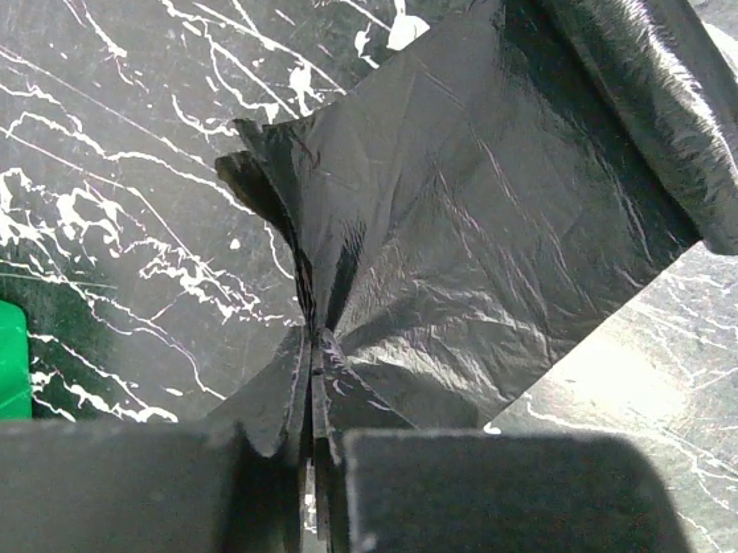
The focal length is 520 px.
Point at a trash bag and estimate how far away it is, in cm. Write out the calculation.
Location: (504, 183)
Opposite edges: (418, 40), (593, 328)
Span in pixels = √((593 - 418)² + (328 - 40)²) = 337 px
Actual span ≈ 13.4 cm
Depth = focal length × actual span / span in pixels = 520 × 13.4 / 337 = 20.7 cm
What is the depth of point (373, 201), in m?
0.22
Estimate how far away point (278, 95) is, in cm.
22.5
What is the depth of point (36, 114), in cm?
27.0
